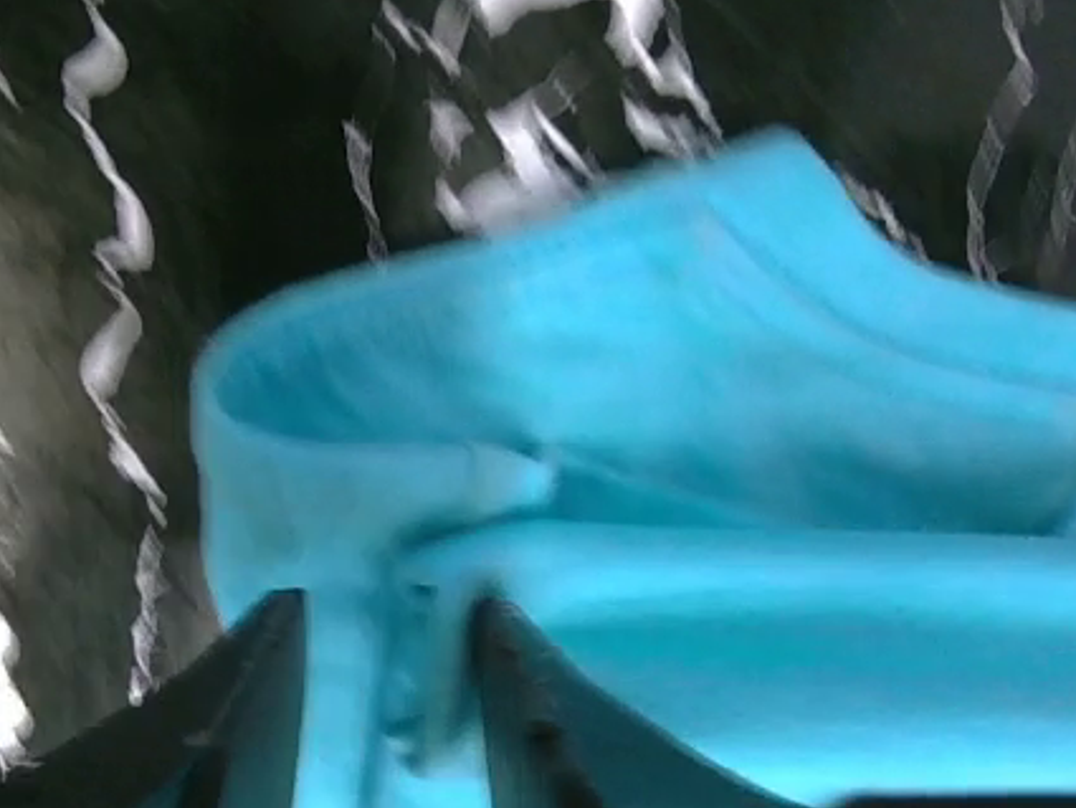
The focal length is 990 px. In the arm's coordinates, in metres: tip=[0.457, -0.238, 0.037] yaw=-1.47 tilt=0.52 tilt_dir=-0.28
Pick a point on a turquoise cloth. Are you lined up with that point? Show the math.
Turquoise cloth: pixel (882, 495)
Going straight down, the gripper lands at: (390, 619)
Offset right in the picture ≈ 0.085 m
Offset up in the picture ≈ 0.013 m
Picture right, in the arm's axes = (cos(yaw), sin(yaw)) = (cos(-1.47), sin(-1.47)) = (0.101, -0.995)
Picture up, in the arm's axes = (-sin(yaw), cos(yaw)) = (0.995, 0.101)
Move = offset right × picture right + offset up × picture up = 0.085 × (0.101, -0.995) + 0.013 × (0.995, 0.101) = (0.022, -0.083) m
Target = tip + move = (0.457, -0.238) + (0.022, -0.083) = (0.479, -0.321) m
Distance to move = √(0.022² + (-0.083)²) = 0.086 m
Lined up (within 0.02 m)? 0.086 ≥ 0.02, so no
